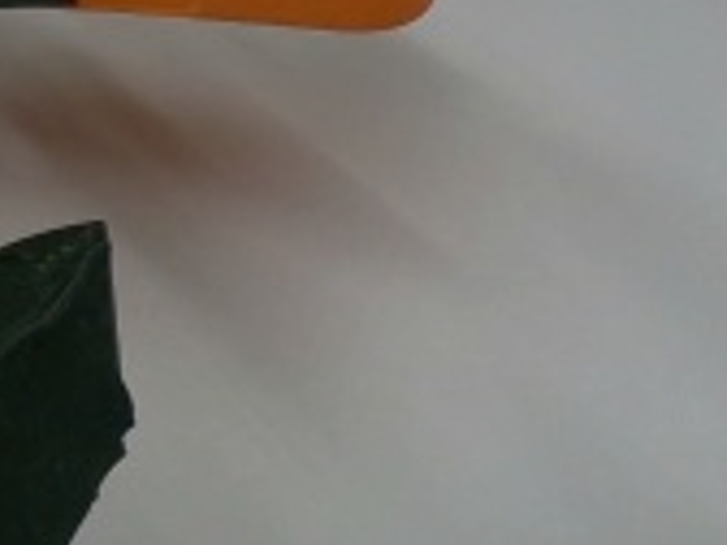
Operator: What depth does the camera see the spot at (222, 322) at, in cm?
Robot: 20.8 cm
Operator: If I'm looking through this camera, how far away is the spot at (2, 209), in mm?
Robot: 226 mm
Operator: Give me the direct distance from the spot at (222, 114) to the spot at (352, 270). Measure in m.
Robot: 0.067 m
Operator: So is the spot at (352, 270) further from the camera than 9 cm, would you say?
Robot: yes
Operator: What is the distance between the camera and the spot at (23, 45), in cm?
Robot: 27.2 cm
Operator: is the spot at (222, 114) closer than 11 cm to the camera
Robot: no
